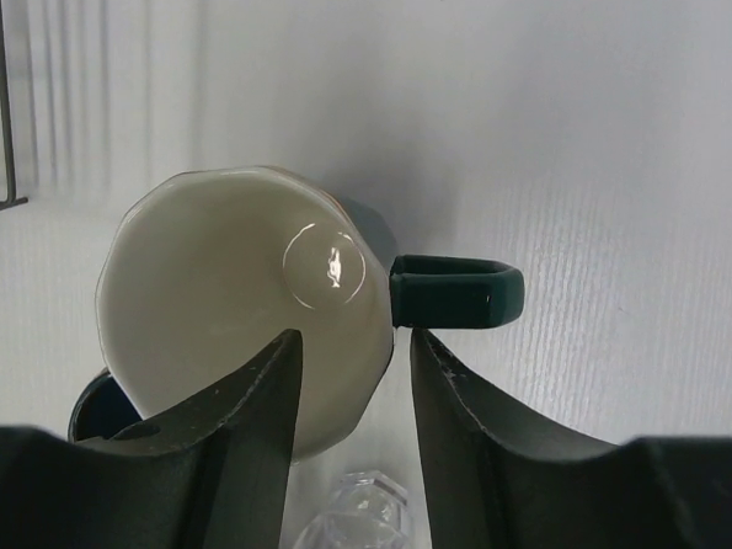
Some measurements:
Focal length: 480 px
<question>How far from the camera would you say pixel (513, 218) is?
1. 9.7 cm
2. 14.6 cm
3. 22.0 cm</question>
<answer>3.</answer>
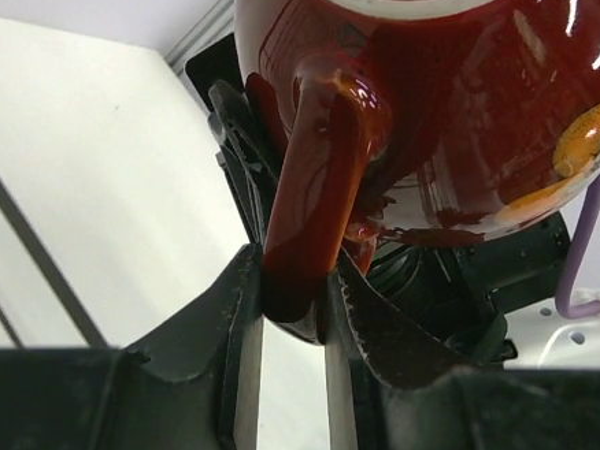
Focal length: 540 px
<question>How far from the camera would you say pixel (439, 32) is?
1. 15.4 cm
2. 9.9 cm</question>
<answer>2.</answer>
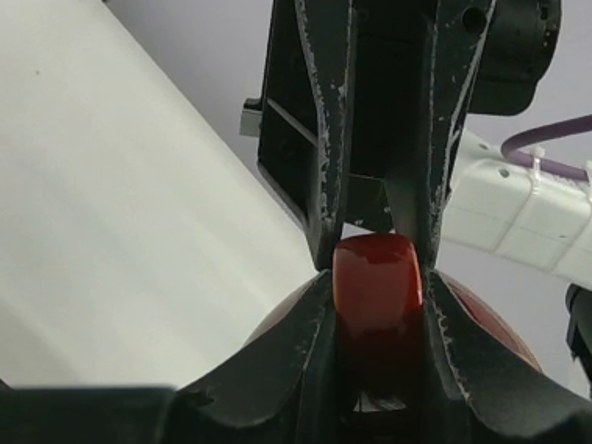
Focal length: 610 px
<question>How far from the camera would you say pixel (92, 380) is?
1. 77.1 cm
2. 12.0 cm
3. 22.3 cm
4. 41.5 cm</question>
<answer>4.</answer>
